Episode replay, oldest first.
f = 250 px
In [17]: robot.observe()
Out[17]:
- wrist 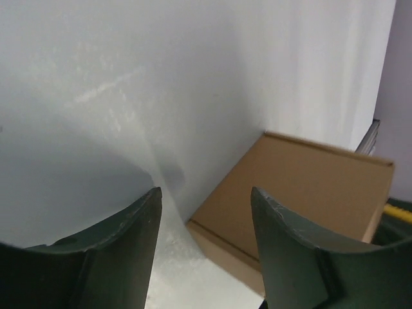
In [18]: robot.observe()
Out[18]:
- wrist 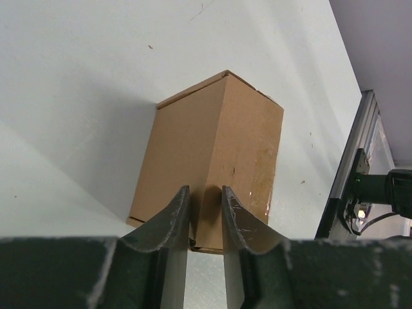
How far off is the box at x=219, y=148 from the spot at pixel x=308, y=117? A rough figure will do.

About 34 centimetres

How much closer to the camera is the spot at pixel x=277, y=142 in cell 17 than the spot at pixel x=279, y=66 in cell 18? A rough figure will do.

17 centimetres

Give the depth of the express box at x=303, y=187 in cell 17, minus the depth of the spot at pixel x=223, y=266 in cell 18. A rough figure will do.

-11 centimetres

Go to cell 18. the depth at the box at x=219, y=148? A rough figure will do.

About 15 centimetres

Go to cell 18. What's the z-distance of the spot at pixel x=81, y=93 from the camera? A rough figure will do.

About 19 centimetres

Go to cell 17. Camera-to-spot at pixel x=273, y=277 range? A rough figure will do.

About 10 centimetres

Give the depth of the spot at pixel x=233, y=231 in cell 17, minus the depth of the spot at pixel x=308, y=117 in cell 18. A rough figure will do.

-27 centimetres

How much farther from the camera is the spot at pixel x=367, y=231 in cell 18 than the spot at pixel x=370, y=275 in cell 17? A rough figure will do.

54 centimetres

